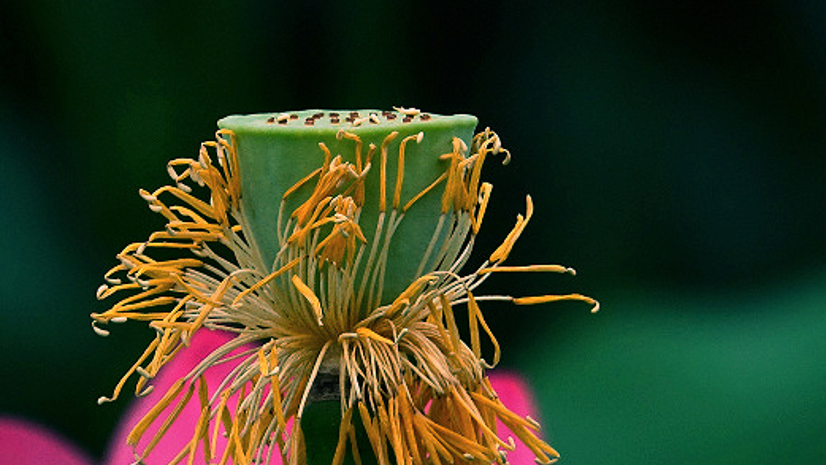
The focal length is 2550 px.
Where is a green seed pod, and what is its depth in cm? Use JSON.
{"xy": [378, 191], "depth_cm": 40.4}
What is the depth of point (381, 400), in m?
0.391
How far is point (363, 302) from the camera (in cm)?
40.0
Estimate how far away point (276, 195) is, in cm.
39.0
